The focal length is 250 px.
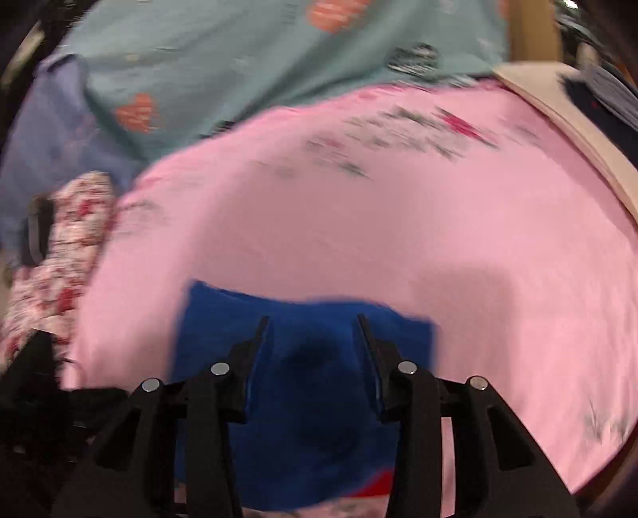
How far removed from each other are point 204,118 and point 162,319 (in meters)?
0.510

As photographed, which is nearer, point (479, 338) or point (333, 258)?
point (479, 338)

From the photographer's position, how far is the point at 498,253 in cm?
21.1

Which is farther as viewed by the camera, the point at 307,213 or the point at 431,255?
the point at 307,213

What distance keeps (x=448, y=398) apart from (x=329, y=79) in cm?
61.5

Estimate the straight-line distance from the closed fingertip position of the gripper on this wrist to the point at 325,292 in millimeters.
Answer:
116

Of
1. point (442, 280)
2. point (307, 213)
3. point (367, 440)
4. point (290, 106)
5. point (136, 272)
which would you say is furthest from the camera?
point (290, 106)

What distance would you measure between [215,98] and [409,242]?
0.561 metres

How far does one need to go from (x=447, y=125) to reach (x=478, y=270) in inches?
12.56

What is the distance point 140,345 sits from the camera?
27.1 cm

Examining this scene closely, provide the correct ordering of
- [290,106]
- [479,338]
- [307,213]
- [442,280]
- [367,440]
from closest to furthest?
1. [367,440]
2. [479,338]
3. [442,280]
4. [307,213]
5. [290,106]

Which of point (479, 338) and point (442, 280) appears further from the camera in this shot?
point (442, 280)

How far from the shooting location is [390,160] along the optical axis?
1.116 feet

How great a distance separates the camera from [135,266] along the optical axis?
394 mm

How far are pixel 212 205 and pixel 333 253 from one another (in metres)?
0.262

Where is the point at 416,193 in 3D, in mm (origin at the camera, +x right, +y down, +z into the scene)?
(130, -87, 292)

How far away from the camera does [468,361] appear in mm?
164

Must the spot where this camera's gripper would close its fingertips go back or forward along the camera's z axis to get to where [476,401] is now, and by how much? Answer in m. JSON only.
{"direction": "back", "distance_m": 0.073}

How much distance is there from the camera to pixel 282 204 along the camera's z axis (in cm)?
34.9

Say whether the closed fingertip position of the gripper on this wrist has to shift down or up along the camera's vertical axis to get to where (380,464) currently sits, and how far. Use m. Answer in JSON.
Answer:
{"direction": "down", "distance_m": 0.111}

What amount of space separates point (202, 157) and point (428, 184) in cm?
51.4

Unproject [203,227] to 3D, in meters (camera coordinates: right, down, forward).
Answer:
(-0.189, -0.057, 0.382)

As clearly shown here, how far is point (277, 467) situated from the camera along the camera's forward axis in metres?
0.138

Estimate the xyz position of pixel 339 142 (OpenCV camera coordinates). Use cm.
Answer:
(4.2, -21.0, 39.8)

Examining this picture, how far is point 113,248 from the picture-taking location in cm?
47.6

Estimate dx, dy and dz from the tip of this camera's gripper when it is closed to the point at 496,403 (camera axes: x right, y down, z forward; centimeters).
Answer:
(5.6, 0.9, -7.8)

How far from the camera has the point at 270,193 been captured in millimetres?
372
